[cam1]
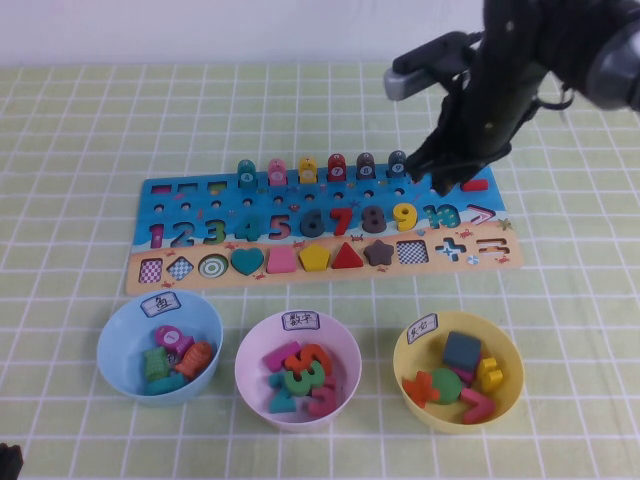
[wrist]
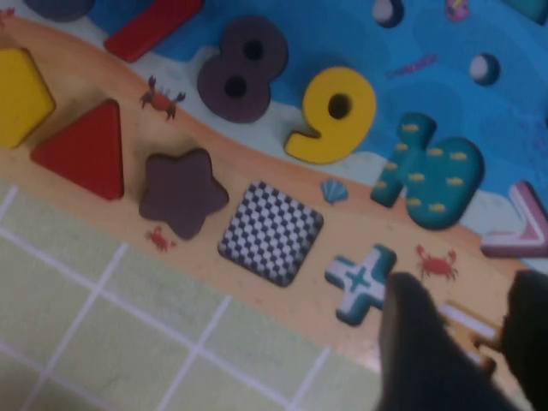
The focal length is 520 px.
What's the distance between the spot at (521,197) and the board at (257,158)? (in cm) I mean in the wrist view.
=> 11.0 centimeters
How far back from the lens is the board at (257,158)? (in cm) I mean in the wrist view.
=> 20.7 centimeters
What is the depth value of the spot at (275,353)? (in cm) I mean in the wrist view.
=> 21.9 centimeters
